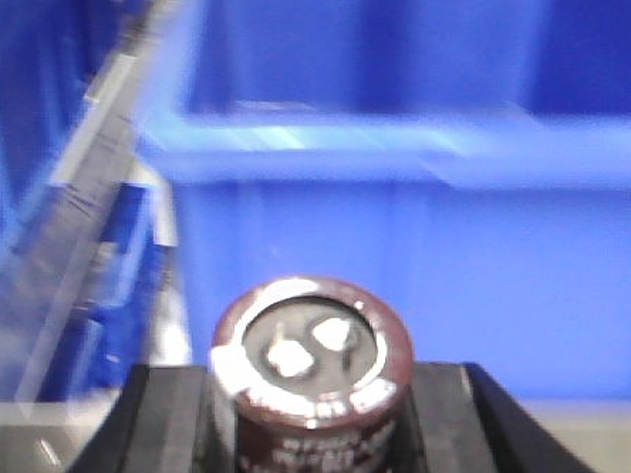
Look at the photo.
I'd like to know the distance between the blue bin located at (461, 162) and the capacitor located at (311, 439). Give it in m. The distance is about 0.203 meters.
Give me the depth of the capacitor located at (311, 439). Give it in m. Depth: 0.092 meters.
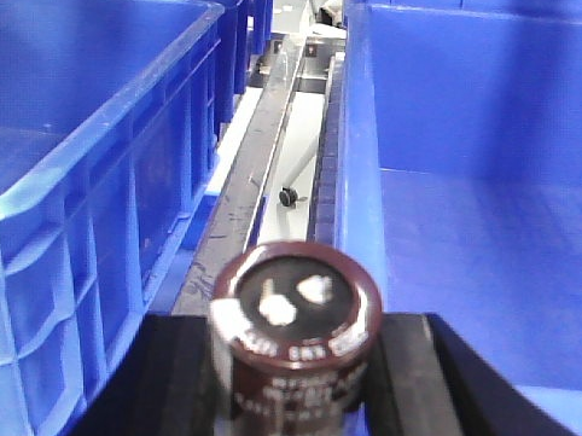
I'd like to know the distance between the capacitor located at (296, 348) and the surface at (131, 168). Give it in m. The distance is about 0.281 meters.
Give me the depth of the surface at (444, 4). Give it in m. Depth: 0.536 meters.
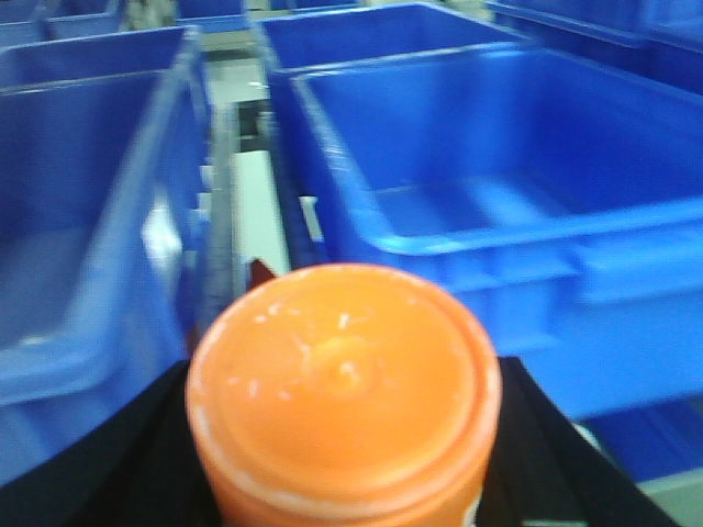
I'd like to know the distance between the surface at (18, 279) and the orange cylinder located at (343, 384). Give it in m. The distance is about 0.583 meters.
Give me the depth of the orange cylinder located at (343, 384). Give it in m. Depth: 0.083 meters.
